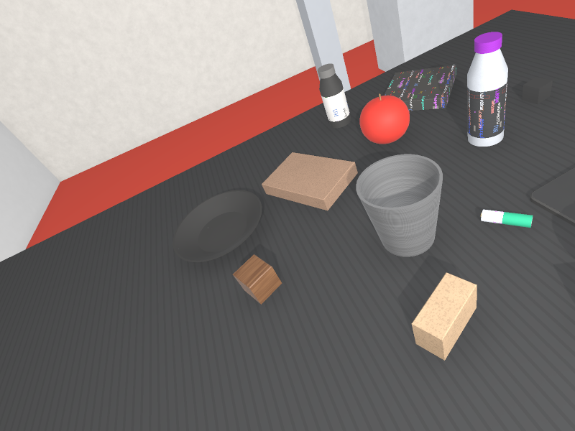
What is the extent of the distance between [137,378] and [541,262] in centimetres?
48.1

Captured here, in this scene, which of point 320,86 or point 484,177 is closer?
point 484,177

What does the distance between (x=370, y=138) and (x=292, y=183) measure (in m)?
0.150

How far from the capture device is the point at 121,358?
46.9cm

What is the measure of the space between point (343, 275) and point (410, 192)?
133mm

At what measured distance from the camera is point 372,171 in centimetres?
42.4

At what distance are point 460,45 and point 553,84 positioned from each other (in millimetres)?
258

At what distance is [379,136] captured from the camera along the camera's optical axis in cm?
56.9

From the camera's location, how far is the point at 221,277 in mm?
512

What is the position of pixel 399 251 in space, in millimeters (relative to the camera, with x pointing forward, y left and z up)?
(423, -134, -43)

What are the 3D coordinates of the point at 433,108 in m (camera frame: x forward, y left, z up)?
(0.626, -0.259, 0.191)

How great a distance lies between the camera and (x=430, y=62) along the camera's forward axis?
0.755m

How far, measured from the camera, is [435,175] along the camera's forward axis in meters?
0.391

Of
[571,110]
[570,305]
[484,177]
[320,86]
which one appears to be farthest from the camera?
[320,86]

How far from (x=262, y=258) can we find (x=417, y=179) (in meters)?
0.236

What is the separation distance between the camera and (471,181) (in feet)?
1.572

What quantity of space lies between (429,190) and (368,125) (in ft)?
0.644

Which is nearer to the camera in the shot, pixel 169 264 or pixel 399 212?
pixel 399 212

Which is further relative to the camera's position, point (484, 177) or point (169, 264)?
point (169, 264)

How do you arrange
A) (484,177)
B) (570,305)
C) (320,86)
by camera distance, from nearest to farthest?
(570,305) < (484,177) < (320,86)

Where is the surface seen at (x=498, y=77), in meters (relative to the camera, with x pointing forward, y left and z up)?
(0.448, -0.268, 0.175)

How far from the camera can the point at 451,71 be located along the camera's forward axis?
2.160 feet

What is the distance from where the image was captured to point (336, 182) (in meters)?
0.537
